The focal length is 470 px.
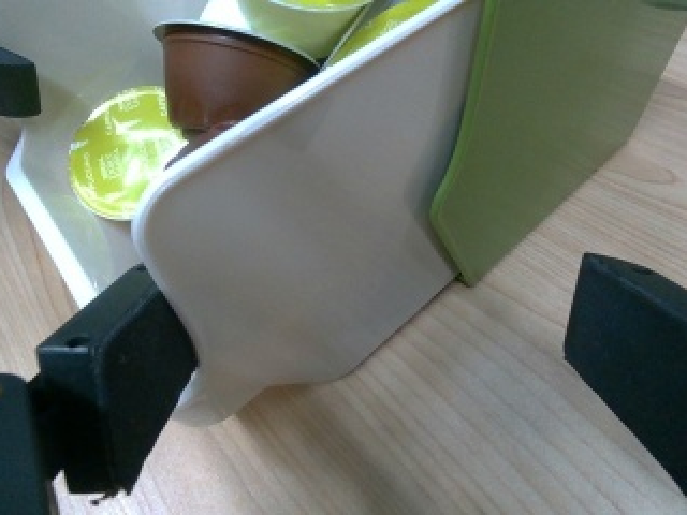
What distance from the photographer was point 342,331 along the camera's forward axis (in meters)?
0.132

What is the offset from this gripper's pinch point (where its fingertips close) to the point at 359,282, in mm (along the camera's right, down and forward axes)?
(-3, 0, 2)

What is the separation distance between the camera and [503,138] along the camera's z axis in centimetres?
12.1

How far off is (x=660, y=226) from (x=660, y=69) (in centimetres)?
6.3

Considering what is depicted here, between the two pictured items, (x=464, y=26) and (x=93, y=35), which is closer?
(x=464, y=26)

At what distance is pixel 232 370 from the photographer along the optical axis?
0.329ft

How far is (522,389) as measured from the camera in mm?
156

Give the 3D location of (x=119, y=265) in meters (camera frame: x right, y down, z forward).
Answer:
(-0.078, 0.003, 0.160)

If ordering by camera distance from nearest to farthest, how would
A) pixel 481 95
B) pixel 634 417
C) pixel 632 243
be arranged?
1. pixel 634 417
2. pixel 481 95
3. pixel 632 243

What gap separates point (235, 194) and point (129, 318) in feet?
0.078

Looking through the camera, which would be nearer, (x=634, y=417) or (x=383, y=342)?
(x=634, y=417)

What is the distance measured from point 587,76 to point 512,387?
100mm

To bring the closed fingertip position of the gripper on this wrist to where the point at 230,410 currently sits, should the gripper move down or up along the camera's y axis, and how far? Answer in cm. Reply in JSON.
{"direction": "down", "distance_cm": 3.2}

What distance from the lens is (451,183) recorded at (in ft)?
0.375

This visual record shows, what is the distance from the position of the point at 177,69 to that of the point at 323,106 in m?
0.070

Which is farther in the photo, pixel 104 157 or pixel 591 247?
pixel 591 247

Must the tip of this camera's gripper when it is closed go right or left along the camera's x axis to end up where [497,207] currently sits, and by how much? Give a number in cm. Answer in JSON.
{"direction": "right", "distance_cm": 4.1}

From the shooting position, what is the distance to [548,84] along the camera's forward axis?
12.1 centimetres

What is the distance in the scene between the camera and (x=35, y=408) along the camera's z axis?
0.061 metres

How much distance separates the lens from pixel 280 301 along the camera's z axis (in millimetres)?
95

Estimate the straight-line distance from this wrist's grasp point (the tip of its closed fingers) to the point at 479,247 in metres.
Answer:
0.060

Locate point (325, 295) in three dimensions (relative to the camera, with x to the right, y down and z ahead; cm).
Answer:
(-0.4, 0.8, 10.5)

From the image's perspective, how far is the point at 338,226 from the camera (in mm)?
91

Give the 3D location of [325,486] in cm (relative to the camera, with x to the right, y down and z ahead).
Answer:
(-0.6, 7.0, 14.3)

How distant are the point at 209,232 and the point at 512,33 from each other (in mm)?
72

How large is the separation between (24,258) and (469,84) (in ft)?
0.693

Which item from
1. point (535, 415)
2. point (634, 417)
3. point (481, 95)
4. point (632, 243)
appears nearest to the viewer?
point (634, 417)
